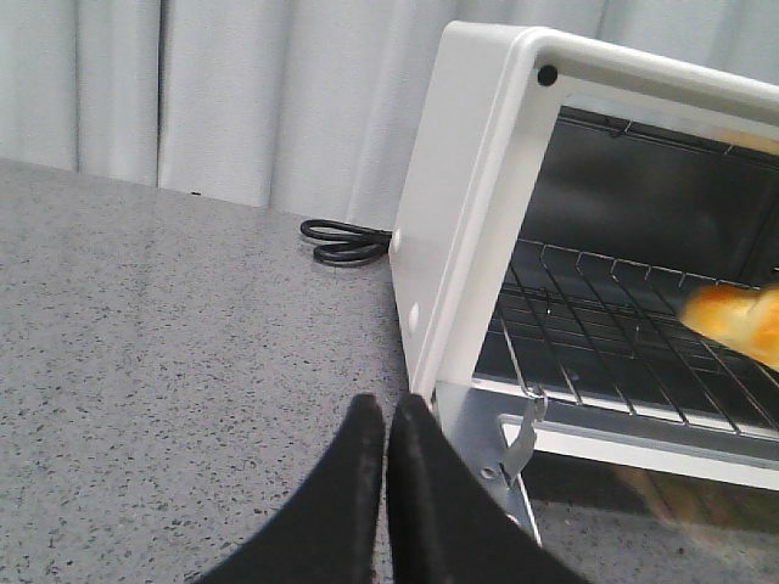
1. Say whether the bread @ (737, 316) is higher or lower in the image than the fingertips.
In the image, the bread @ (737, 316) appears higher than the fingertips.
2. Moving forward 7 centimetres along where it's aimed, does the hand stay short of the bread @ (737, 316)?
Yes
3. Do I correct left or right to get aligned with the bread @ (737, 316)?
Right, that's it.
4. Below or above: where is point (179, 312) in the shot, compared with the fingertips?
In the shot, point (179, 312) is above the fingertips.
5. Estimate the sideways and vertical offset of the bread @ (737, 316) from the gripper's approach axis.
It's 17.4 centimetres right and 5.6 centimetres down in the gripper's frame.
